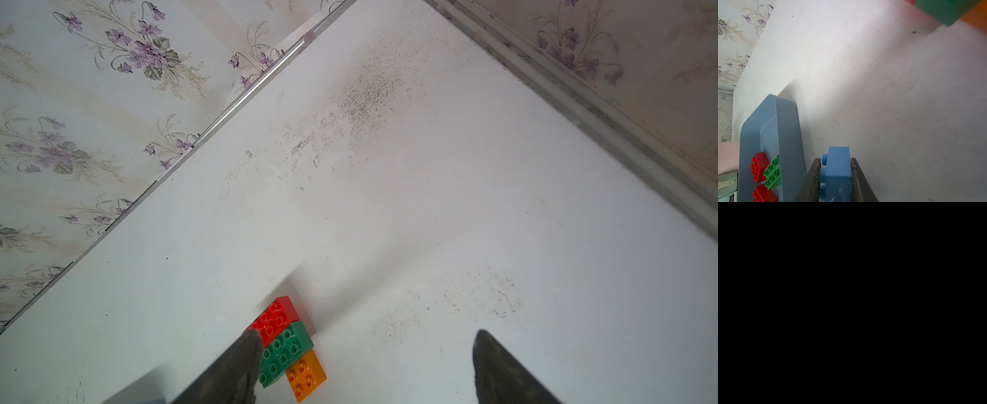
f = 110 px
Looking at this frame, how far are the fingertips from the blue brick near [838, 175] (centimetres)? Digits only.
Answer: 2.6
